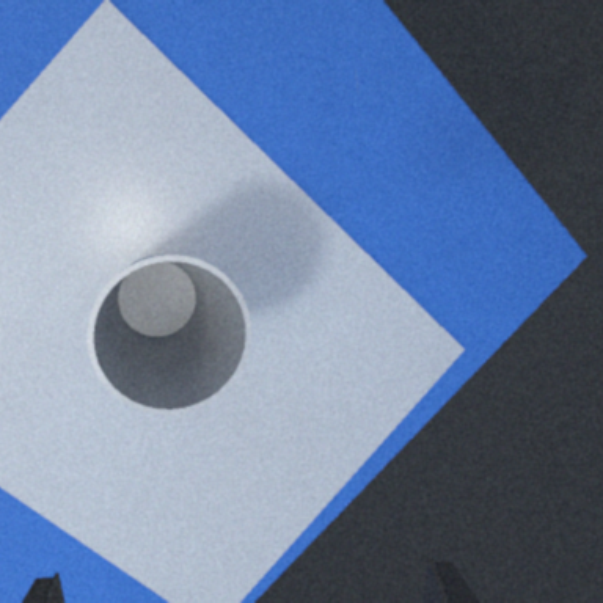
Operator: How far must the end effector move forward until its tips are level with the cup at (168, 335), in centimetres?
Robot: 29.0 cm.
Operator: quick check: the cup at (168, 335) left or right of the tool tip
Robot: Left.
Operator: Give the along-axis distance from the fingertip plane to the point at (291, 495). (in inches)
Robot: 10.9 in.
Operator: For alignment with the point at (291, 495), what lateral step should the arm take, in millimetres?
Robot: Right by 45 mm.
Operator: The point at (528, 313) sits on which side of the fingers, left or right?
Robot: Right.
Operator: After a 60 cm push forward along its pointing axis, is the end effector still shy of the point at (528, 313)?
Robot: No.
